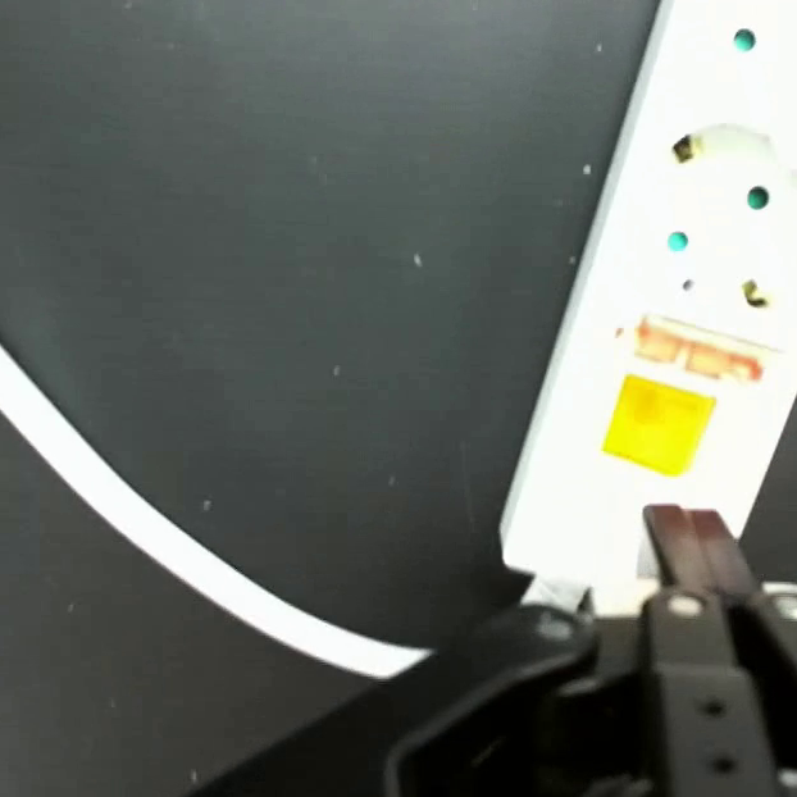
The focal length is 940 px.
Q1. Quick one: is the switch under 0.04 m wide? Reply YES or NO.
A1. YES

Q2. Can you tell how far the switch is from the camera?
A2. 0.200 m

